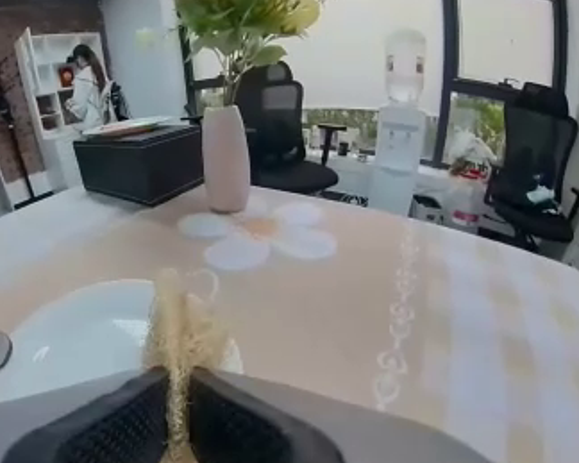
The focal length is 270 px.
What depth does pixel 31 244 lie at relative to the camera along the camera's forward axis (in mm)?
226

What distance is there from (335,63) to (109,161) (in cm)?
242.5

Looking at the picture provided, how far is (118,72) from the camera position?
2.58 m

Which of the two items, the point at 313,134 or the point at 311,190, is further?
the point at 313,134

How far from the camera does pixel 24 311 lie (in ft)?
0.46

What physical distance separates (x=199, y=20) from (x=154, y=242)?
8.56 inches

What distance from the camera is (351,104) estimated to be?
7.681 feet

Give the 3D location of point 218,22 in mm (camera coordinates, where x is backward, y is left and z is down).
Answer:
(-189, 44, -174)

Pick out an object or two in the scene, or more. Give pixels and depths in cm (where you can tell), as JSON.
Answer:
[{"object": "scrubber", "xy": [176, 344], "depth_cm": 9.6}, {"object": "plate", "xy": [65, 336]}]

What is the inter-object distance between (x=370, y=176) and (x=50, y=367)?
7.370 feet

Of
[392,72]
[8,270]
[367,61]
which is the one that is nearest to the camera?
[8,270]

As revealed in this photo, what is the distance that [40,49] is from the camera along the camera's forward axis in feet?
5.37

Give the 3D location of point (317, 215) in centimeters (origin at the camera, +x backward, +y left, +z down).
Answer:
(-33.8, -3.3, -1.9)

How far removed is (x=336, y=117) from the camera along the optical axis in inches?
95.62

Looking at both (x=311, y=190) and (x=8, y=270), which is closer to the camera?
(x=8, y=270)

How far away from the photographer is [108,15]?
226.2 cm

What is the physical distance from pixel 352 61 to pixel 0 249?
8.563 feet

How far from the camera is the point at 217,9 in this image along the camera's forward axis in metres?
0.18
